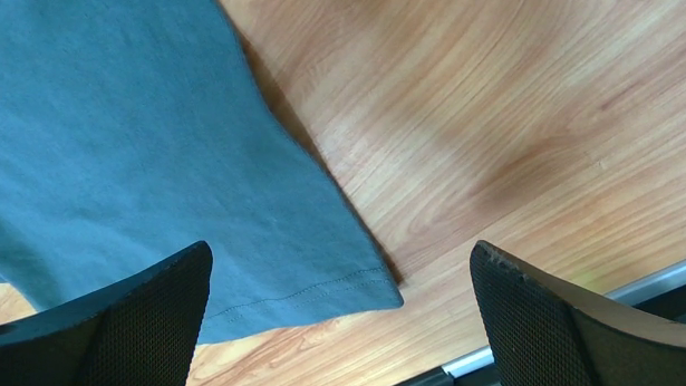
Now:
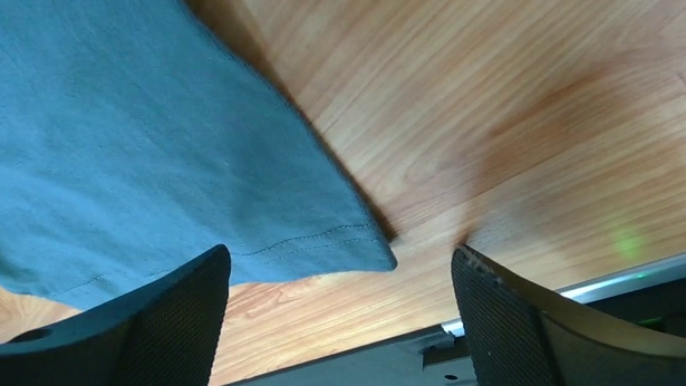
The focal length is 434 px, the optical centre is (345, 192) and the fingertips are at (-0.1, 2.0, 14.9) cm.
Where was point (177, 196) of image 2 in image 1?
[231, 249]
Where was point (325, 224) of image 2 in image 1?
[347, 269]
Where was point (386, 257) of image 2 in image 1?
[395, 295]
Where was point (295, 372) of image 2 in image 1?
out of view
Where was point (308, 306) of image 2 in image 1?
[326, 352]
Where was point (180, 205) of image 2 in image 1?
[231, 257]
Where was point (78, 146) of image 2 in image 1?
[161, 208]
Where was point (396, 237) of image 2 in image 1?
[402, 280]
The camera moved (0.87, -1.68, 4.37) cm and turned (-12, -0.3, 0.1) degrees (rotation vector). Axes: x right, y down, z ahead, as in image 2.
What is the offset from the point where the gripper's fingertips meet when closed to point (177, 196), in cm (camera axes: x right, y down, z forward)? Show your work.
Same point in image 1: (231, 249)
Lens distortion: small
Without the rotation = (231, 249) rotated by (12, 0.3, -0.1) degrees = (234, 158)
Shift in x = 234 - 177 = 57 px
Pixels from centre = 234 - 345 = -111 px
Depth = (focal length * move right - pixels from centre * move ahead) / shift = (434 * 0.87 - (-111) * 4.37) / 57 = (377.58 - (-485.07)) / 57 = 862.65 / 57 = 15.1 cm
Right of the camera = (x - centre x) * depth / focal length = (177 - 345) * 15.1 / 434 = -5.8 cm
Down from the camera = (y - centre y) * depth / focal length = (196 - 192) * 15.1 / 434 = 0.1 cm
Offset = (right, down, depth) - fingertips = (-5.8, 0.1, 15.1) - (-0.1, 2.0, 14.9) = (-5.7, -1.9, 0.2) cm
Between the fingers? no
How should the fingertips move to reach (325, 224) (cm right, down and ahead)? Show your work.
Same point in image 1: (347, 269)
Lens distortion: small
Without the rotation = (347, 269) rotated by (12, 0.3, -0.1) degrees = (349, 177)
Shift in y = 177 - 224 = -47 px
Pixels from centre = 177 - 192 = -15 px
Depth = (focal length * move down - pixels from centre * move ahead) / shift = (434 * (-1.68) - (-15) * 4.37) / (-47) = (-729.12 - (-65.55)) / (-47) = -663.57 / (-47) = 14.1 cm
Right of the camera = (x - centre x) * depth / focal length = (325 - 345) * 14.1 / 434 = -0.6 cm
Down from the camera = (y - centre y) * depth / focal length = (224 - 192) * 14.1 / 434 = 1.0 cm
Offset = (right, down, depth) - fingertips = (-0.6, 1.0, 14.1) - (-0.1, 2.0, 14.9) = (-0.5, -1.0, -0.8) cm
Between the fingers? maybe
